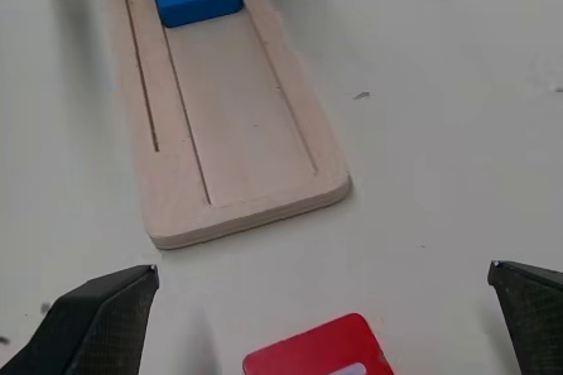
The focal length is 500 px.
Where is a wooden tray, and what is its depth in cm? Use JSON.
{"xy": [236, 150], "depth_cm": 16.0}
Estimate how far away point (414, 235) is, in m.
0.146
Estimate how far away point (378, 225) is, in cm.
14.9
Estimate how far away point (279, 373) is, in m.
0.117
